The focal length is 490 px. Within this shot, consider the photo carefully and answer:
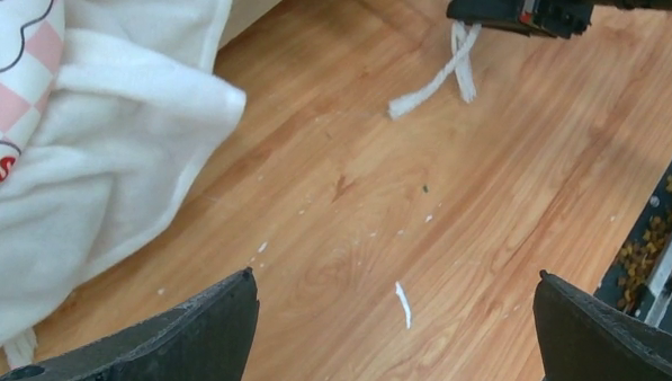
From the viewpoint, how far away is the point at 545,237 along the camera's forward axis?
0.374m

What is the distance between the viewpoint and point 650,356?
77mm

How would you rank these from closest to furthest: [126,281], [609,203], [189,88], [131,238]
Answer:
1. [189,88]
2. [131,238]
3. [126,281]
4. [609,203]

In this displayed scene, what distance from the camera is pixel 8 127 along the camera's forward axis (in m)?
0.219

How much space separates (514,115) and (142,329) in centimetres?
39.5

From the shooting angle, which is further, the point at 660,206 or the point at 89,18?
the point at 660,206

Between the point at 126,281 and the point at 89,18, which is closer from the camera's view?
the point at 89,18

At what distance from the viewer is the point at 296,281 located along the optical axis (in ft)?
1.114

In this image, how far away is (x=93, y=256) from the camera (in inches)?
9.95

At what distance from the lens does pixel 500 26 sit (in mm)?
376

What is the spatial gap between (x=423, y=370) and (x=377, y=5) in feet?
1.092

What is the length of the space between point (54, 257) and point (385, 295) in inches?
7.85

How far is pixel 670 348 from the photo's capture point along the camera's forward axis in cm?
8.1

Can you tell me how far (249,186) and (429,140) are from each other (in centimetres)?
15.1

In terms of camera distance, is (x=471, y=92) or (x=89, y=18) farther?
(x=471, y=92)

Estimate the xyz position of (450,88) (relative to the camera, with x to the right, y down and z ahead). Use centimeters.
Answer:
(10.4, -9.1, 43.4)

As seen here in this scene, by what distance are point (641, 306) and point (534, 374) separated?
11.5cm

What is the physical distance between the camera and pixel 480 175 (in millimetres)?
395

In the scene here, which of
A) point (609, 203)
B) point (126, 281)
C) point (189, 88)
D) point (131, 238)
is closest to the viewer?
point (189, 88)

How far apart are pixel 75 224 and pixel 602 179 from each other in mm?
393

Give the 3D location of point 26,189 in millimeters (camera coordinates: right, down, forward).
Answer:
(-125, 0, 215)

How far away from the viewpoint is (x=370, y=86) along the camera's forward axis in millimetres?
425

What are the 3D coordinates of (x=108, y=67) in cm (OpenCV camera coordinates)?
(-10.2, -5.6, 24.1)
